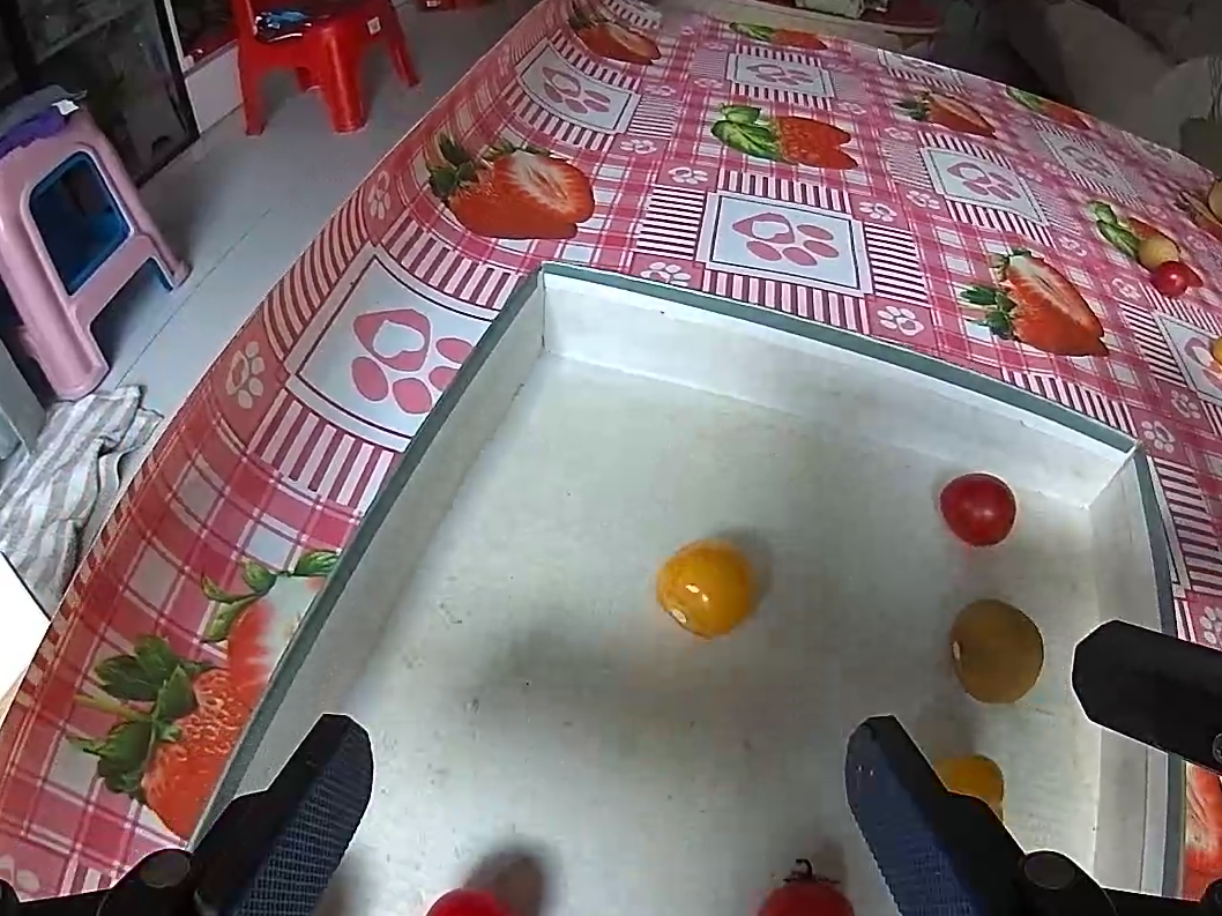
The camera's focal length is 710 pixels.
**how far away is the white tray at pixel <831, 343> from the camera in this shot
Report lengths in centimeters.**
20.5 cm

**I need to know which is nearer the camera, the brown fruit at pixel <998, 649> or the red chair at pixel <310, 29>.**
the brown fruit

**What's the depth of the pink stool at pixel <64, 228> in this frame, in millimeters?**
900 mm

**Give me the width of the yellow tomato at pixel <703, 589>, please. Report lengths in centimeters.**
2.5 cm

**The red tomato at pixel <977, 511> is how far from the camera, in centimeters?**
18.8 cm

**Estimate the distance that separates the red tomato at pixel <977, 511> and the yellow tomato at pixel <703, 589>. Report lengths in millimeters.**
89 mm

